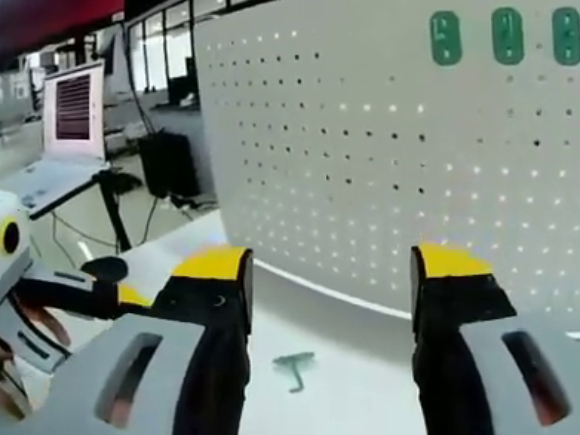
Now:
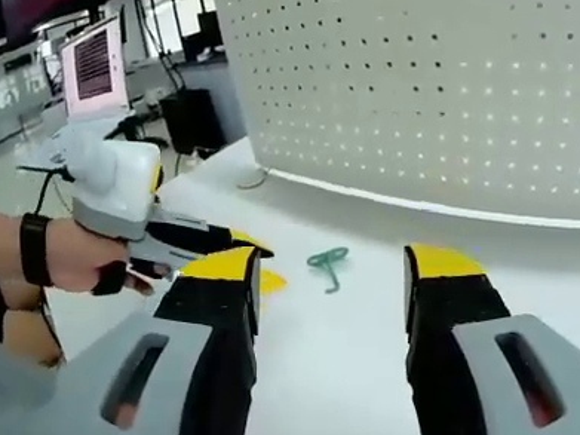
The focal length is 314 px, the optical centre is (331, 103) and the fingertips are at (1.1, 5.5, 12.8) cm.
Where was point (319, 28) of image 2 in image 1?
[304, 111]
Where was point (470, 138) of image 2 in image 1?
[449, 241]
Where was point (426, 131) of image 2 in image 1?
[403, 229]
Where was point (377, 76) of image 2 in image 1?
[359, 168]
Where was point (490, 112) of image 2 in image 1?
[473, 216]
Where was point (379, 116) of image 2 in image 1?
[355, 208]
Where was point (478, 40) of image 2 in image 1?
[470, 149]
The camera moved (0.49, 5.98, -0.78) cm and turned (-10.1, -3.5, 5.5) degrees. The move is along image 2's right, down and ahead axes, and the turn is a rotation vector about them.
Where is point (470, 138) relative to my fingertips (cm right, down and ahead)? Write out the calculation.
Match in image 1: (449, 241)
Lens distortion: too large to triangulate
Depth ≈ 29.3 cm
Right of the camera ≈ 14.0 cm
Down from the camera ≈ 3.6 cm
From the fingertips = (right, down, depth) - fingertips = (14.0, 3.6, 29.3) - (1.1, 5.5, 12.8) = (12.9, -1.9, 16.5) cm
Between the fingers? no
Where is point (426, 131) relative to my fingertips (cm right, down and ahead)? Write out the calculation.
Match in image 1: (403, 229)
Lens distortion: too large to triangulate
Depth ≈ 32.0 cm
Right of the camera ≈ 10.0 cm
Down from the camera ≈ 3.0 cm
From the fingertips = (right, down, depth) - fingertips = (10.0, 3.0, 32.0) - (1.1, 5.5, 12.8) = (8.9, -2.5, 19.2) cm
Between the fingers? no
